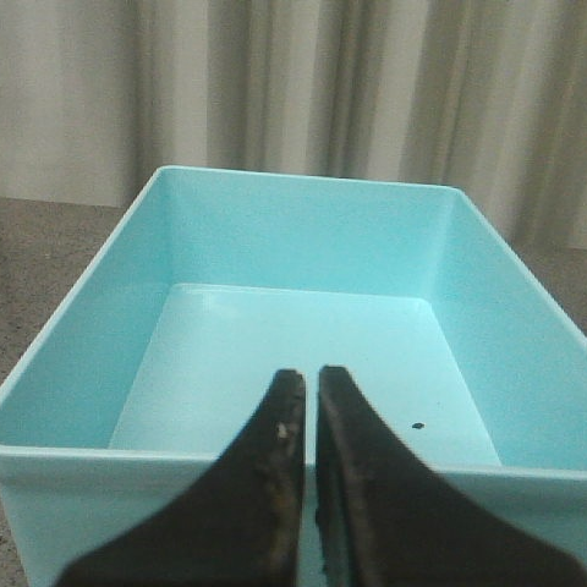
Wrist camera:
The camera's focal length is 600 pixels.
how far is the box @ <231, 278> off the gripper centerline, left or right?
6.0 centimetres to the left, approximately.

Robot, how far forward along the gripper's axis is the box @ <231, 278> from your fingertips?
37.3 centimetres ahead.

